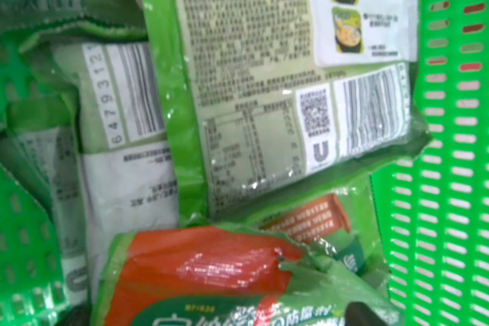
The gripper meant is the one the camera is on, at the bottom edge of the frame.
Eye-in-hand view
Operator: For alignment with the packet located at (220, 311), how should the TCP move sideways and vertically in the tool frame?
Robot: Move 0.0 inches to the right and 0.4 inches up.
